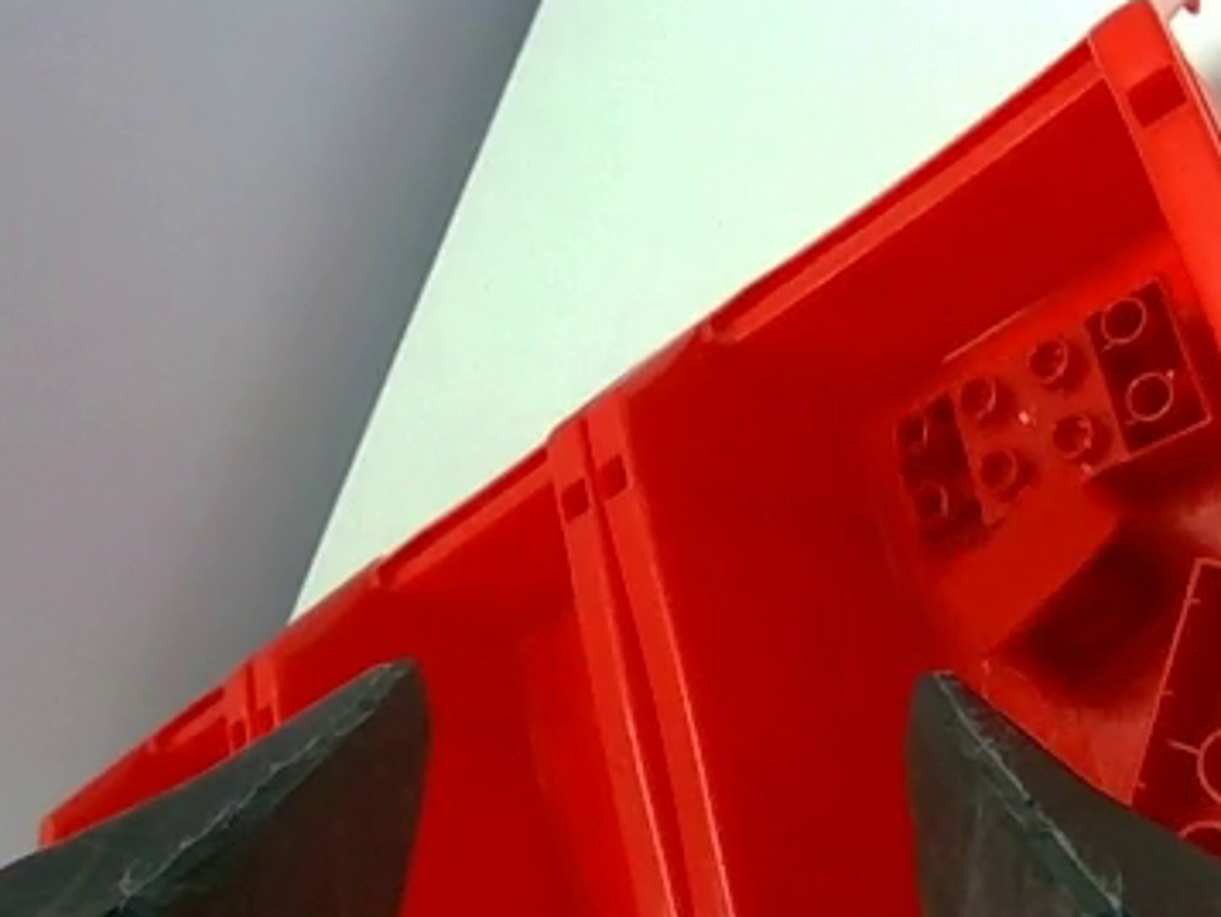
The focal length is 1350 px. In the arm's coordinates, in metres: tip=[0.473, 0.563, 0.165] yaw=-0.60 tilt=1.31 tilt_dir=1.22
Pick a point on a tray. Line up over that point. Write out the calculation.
Tray: pixel (613, 583)
Going straight down, the gripper lands at: (1183, 816)
Gap right in the picture ≈ -0.065 m
Gap up in the picture ≈ 0.039 m
Picture right, in the arm's axes = (cos(yaw), sin(yaw)) = (cos(-0.60), sin(-0.60)) = (0.825, -0.565)
Picture up, in the arm's axes = (-sin(yaw), cos(yaw)) = (0.565, 0.825)
Move = gap right × picture right + gap up × picture up = -0.065 × (0.825, -0.565) + 0.039 × (0.565, 0.825) = (-0.032, 0.069) m
Goal = tip + move = (0.473, 0.563) + (-0.032, 0.069) = (0.441, 0.632) m
Length of the move = √((-0.032)² + 0.069²) = 0.076 m
Lined up before the move (within 0.02 m)? 0.076 ≥ 0.02, so no
